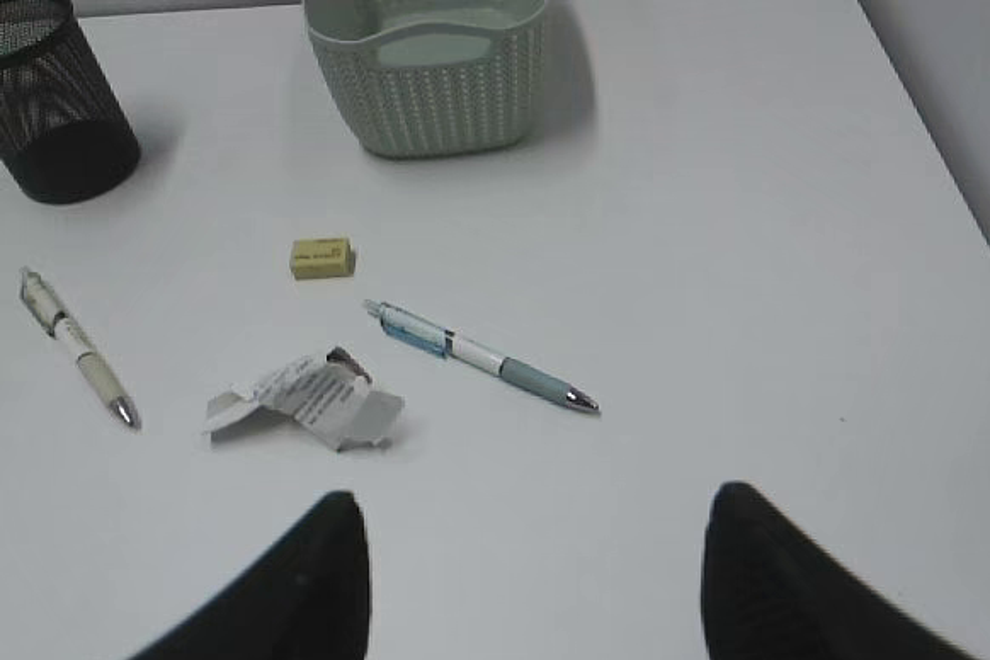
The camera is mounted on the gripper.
| the blue pen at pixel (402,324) left-right offset from the fingertips (m; use signs: + is left) | 0.069 |
| gripper approach distance the yellow eraser (m) | 0.372 |
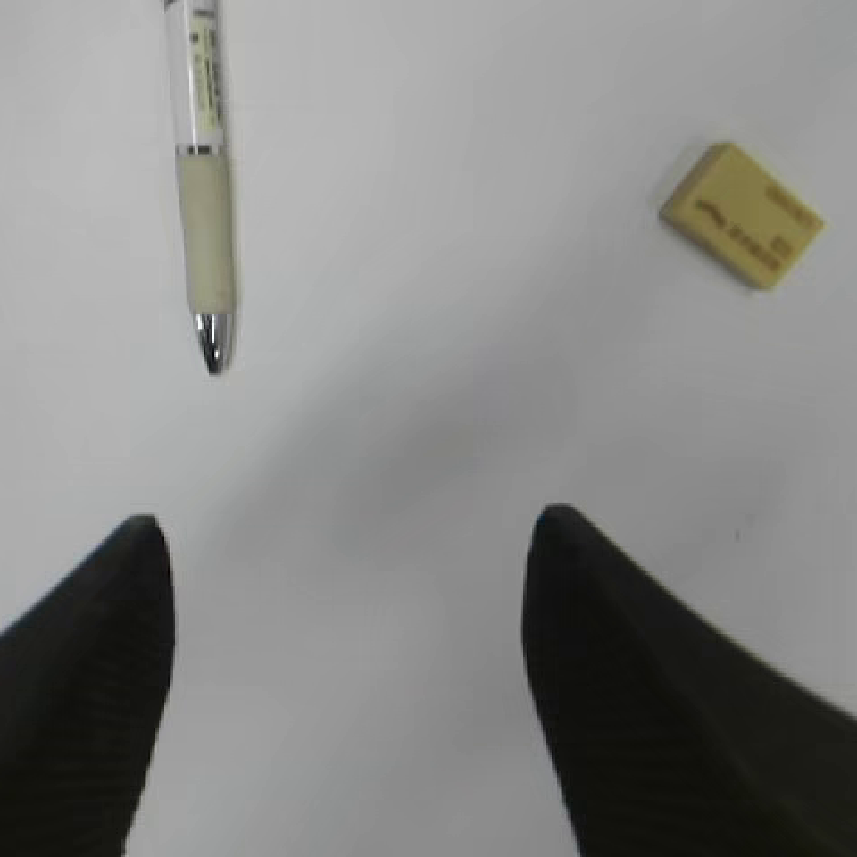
| the yellow eraser at pixel (729,206) left-right offset from the fingertips (m; use signs: + is left) | -0.091 |
| gripper approach distance the yellow eraser at pixel (729,206) (m) | 0.106 |
